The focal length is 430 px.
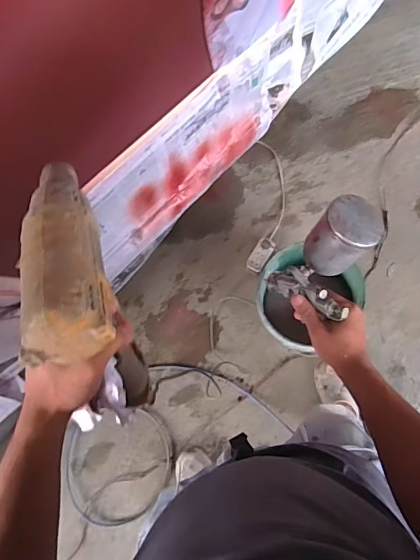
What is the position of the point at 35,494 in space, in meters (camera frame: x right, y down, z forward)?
(-0.153, 0.191, 0.418)

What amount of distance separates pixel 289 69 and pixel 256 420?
111.6 cm

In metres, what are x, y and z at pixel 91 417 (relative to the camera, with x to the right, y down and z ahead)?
(-0.124, 0.147, 0.492)

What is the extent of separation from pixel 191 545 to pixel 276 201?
141.9 centimetres

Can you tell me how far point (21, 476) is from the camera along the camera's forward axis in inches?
16.04

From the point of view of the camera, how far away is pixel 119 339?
43.0 cm

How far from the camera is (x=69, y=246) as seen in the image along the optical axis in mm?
392

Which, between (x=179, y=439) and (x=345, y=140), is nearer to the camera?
(x=179, y=439)

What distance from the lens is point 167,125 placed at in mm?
1012

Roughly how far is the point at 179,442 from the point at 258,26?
1259 mm

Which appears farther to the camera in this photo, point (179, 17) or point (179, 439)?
point (179, 439)

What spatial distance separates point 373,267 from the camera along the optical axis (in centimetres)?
149.2

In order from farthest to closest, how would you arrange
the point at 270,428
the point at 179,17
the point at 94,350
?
the point at 270,428 → the point at 179,17 → the point at 94,350

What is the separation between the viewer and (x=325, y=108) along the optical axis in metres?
1.716

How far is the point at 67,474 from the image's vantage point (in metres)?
1.491

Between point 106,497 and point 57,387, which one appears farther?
point 106,497

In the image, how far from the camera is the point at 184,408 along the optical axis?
4.889 feet

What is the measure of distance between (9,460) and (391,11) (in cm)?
228.4

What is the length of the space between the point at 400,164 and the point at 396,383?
85.1cm

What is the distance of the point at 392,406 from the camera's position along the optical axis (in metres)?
0.492

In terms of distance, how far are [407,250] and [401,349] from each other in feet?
1.213

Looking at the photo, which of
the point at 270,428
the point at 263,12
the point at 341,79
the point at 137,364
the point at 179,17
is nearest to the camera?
the point at 137,364

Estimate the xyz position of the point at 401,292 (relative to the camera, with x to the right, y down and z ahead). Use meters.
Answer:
(0.691, 0.045, 1.469)
